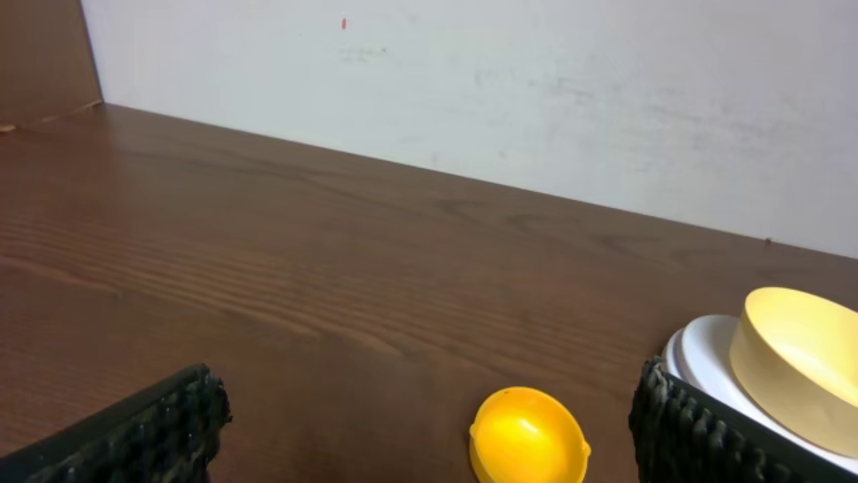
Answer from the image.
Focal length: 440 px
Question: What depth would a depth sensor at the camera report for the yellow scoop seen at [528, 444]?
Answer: 10.3 inches

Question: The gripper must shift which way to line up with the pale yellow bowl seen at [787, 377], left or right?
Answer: right

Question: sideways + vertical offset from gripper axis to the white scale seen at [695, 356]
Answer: right: 7.4 inches, down: 5.3 inches

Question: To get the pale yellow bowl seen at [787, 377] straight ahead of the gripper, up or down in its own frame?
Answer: down

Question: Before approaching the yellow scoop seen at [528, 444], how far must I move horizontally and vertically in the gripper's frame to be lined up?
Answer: right: 2.3 inches, down: 6.0 inches

